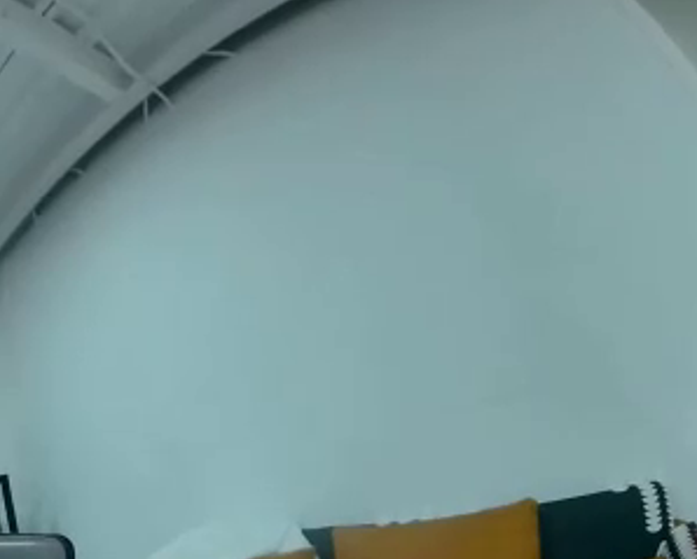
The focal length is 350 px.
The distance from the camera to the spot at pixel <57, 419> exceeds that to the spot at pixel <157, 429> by 0.26 m.
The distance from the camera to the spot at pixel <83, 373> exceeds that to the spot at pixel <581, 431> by 0.66 m.
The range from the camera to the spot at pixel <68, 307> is 1.63 m.
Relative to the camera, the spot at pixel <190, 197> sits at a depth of 1.48 m.
